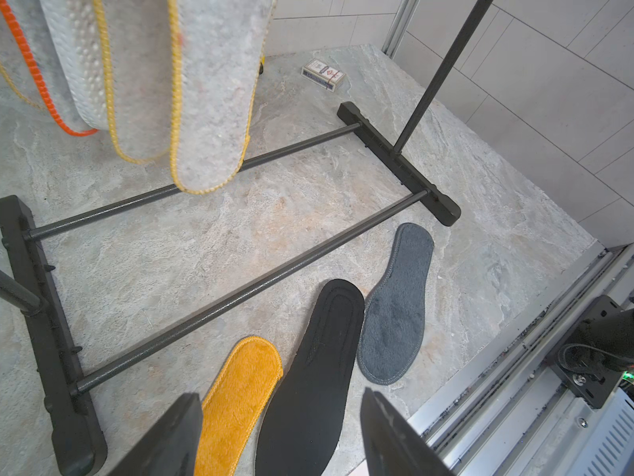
Let me know the depth of the spot at column 302, row 18. Use inches.
about 25.7 inches
How do the spot at column 377, row 379 and the spot at column 548, row 272 compare, which is closer to the camera?
the spot at column 377, row 379
what is distance of the spot at column 478, row 114 to the camera
Use inches.
about 30.2 inches
Q: distance between the spot at column 459, row 436 and the spot at column 302, row 18, in inches?
about 31.5 inches
Along the viewing direction, how far away is the spot at column 383, row 149, in inches?
about 21.4 inches
distance from camera to the spot at column 459, row 436, in inches?
about 12.5 inches
How far does the spot at column 354, row 309 lie from the point of view of this shot, in inches?
about 13.8 inches
